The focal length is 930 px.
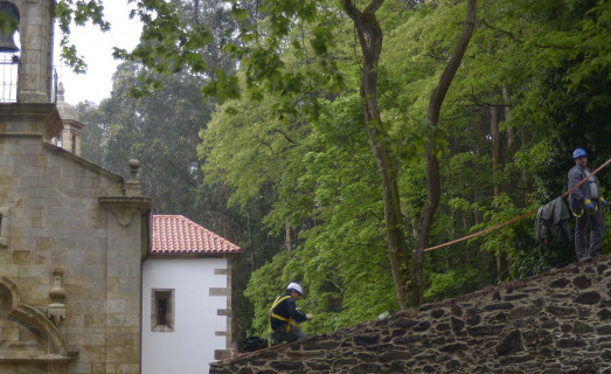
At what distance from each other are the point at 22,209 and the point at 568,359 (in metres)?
11.5

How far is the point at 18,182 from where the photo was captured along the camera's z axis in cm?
1863

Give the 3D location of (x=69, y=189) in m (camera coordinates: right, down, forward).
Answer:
(-4.78, 0.06, 18.73)

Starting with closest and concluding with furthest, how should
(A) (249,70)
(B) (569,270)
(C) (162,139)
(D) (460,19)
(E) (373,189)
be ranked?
(A) (249,70), (B) (569,270), (D) (460,19), (E) (373,189), (C) (162,139)

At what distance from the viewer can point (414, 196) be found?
22271 mm

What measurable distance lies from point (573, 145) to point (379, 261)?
7109 mm

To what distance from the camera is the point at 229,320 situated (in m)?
22.3

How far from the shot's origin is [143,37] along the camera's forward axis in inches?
405

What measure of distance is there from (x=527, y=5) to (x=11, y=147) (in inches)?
410

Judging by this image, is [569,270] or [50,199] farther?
[50,199]

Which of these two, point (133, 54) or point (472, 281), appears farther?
point (472, 281)

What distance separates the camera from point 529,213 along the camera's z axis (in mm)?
16483

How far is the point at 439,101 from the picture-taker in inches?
613

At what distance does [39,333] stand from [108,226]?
251 centimetres

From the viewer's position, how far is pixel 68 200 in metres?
18.7

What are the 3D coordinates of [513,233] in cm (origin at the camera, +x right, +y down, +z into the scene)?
(403, 90, 1826)

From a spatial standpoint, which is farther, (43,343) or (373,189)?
(373,189)

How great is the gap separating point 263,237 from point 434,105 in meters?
25.0

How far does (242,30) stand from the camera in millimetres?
10083

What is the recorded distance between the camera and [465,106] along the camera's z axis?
21.5 meters

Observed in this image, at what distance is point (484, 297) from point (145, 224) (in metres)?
9.91

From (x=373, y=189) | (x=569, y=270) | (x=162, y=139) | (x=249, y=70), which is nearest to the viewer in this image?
(x=249, y=70)

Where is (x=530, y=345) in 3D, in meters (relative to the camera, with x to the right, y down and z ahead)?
(2.81, 1.97, 11.67)
